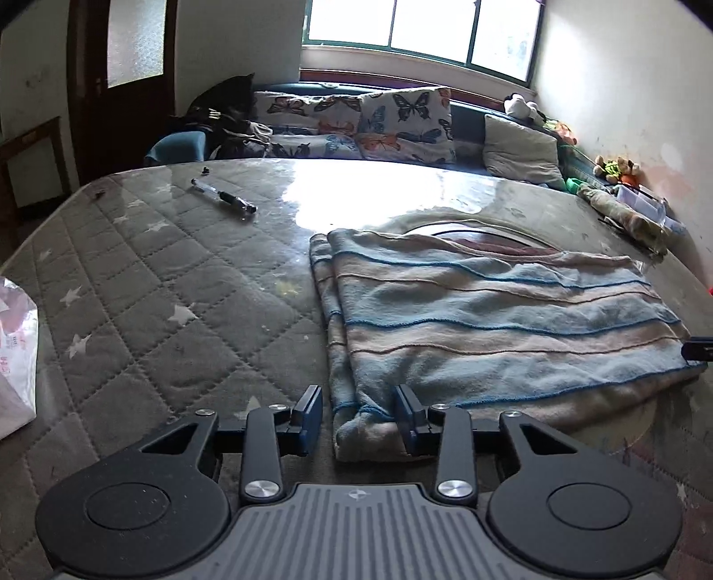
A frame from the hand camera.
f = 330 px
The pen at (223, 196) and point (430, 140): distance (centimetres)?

~170.6 cm

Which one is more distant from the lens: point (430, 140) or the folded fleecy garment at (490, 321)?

point (430, 140)

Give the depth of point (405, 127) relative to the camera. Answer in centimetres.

~165.1 cm

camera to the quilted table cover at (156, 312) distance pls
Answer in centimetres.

~20.8 cm

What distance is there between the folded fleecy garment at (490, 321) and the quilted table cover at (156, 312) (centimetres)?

~24.6 cm

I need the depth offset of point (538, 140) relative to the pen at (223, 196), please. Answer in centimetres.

~139.9 cm

